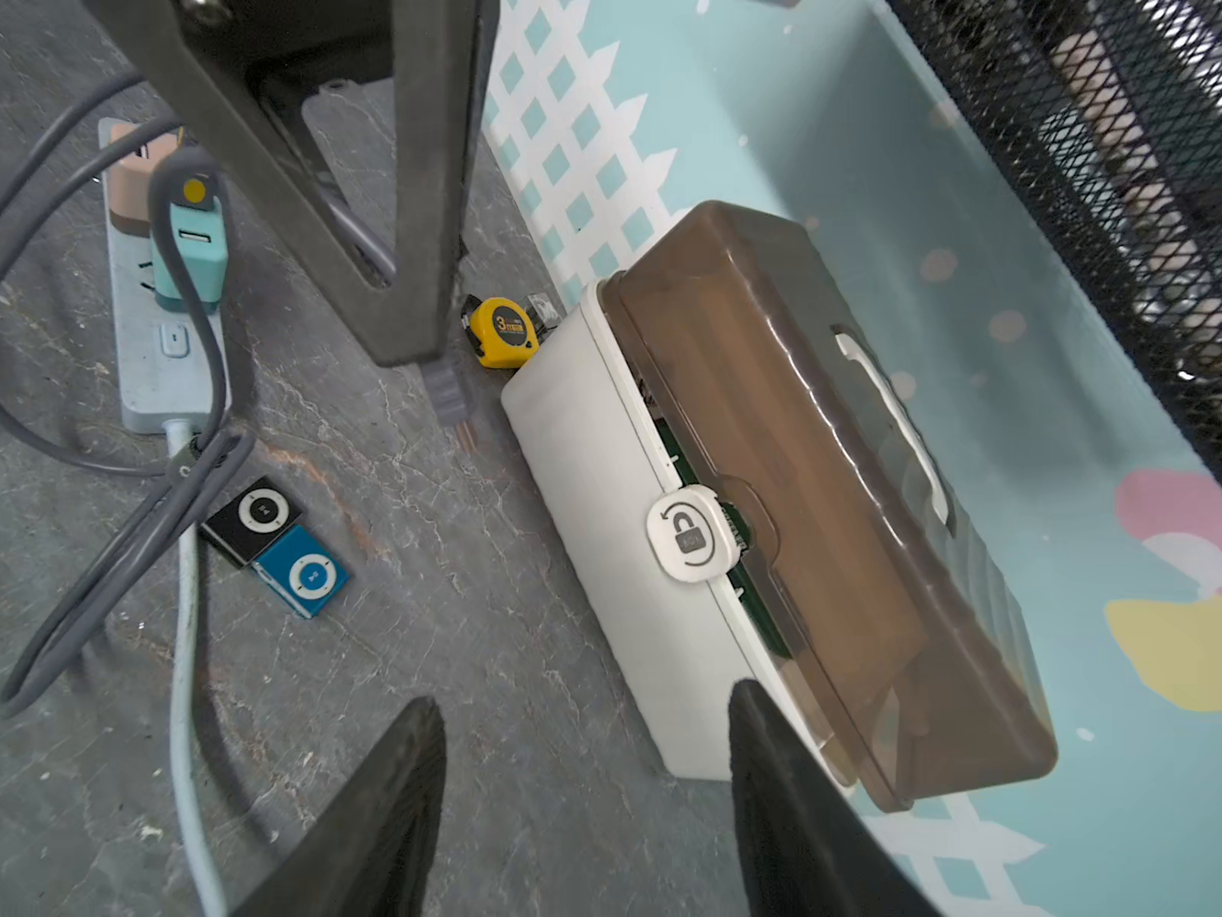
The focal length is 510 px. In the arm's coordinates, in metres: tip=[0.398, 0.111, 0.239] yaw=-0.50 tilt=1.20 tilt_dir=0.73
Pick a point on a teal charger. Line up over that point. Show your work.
Teal charger: at (191, 254)
Where the gripper would land: (261, 788)
Offset right in the picture ≈ -0.112 m
Offset up in the picture ≈ 0.192 m
Picture right, in the arm's axes = (cos(yaw), sin(yaw)) = (cos(-0.50), sin(-0.50)) = (0.878, -0.479)
Picture up, in the arm's axes = (-sin(yaw), cos(yaw)) = (0.479, 0.878)
Move = offset right * picture right + offset up * picture up = -0.112 * (0.878, -0.479) + 0.192 * (0.479, 0.878) = (-0.006, 0.222) m
Target = tip + move = (0.398, 0.111) + (-0.006, 0.222) = (0.392, 0.333) m
Length of the move = sqrt((-0.006)^2 + 0.222^2) = 0.222 m
Lined up before the move (within 0.02 m)? 0.222 >= 0.02, so no
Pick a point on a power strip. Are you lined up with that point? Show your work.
Power strip: at (160, 380)
Where the gripper would land: (261, 788)
Offset right in the picture ≈ -0.103 m
Offset up in the picture ≈ 0.153 m
Picture right, in the arm's axes = (cos(yaw), sin(yaw)) = (cos(-0.50), sin(-0.50)) = (0.878, -0.479)
Picture up, in the arm's axes = (-sin(yaw), cos(yaw)) = (0.479, 0.878)
Move = offset right * picture right + offset up * picture up = -0.103 * (0.878, -0.479) + 0.153 * (0.479, 0.878) = (-0.017, 0.184) m
Target = tip + move = (0.398, 0.111) + (-0.017, 0.184) = (0.381, 0.295) m
Length of the move = sqrt((-0.017)^2 + 0.184^2) = 0.185 m
Lined up (within 0.02 m)? 0.185 >= 0.02, so no
